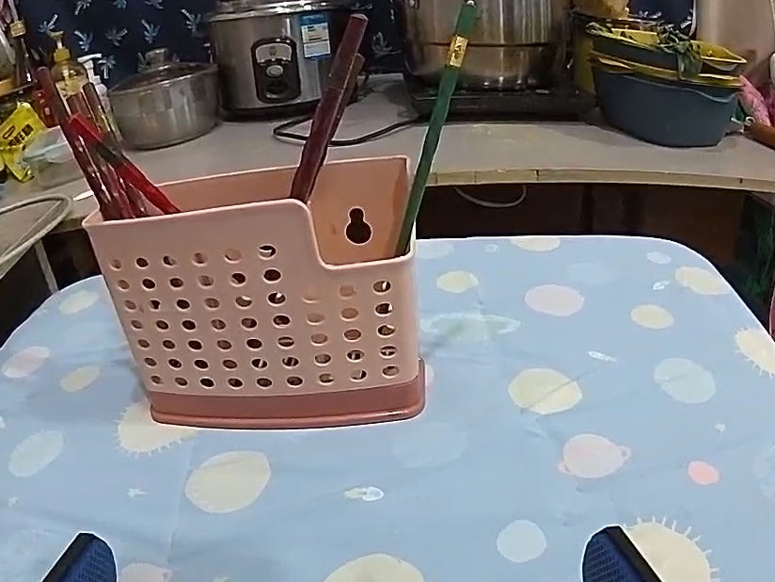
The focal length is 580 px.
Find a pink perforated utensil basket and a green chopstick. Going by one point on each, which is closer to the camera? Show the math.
Pink perforated utensil basket: pixel (260, 312), depth ≈ 32.0 cm
Green chopstick: pixel (449, 73), depth ≈ 28.2 cm
Comparison: 28.2 < 32.0
Closer to the camera: green chopstick
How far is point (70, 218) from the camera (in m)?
0.65
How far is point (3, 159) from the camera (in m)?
0.87
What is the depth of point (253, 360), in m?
0.34
